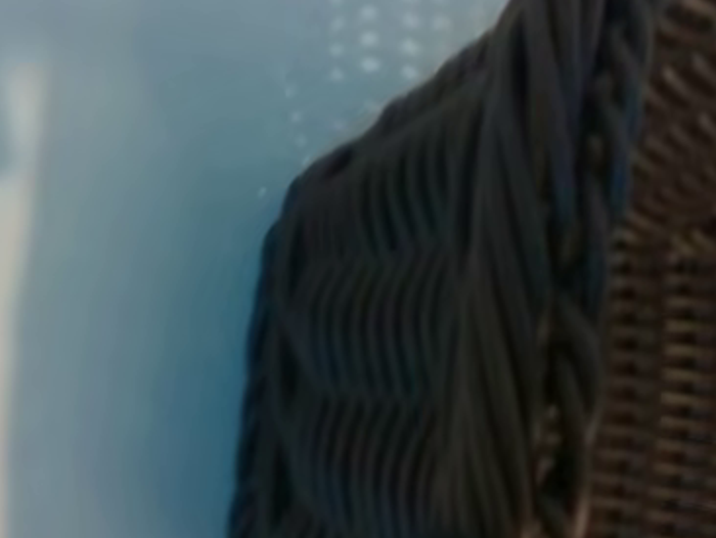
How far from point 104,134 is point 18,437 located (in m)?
0.074

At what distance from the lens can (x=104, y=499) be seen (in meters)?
0.242

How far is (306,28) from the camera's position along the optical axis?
0.271 m

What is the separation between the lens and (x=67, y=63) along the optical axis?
23.3 centimetres

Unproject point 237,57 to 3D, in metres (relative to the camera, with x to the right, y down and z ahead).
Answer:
(-0.031, -0.054, 0.259)

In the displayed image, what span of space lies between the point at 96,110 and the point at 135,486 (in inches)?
3.61

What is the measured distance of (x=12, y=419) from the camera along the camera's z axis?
22.8cm

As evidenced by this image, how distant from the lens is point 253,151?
26.2 cm

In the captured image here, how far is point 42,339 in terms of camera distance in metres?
0.231

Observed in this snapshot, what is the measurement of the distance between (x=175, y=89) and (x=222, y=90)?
13 mm

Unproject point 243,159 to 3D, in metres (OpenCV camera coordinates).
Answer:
(-0.030, -0.028, 0.261)

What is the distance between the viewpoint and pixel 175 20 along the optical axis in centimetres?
24.8

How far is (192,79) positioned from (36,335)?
0.243 feet

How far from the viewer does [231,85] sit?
25.8 centimetres

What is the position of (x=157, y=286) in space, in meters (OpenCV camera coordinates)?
(-0.050, 0.004, 0.248)

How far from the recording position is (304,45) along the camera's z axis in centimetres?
27.1
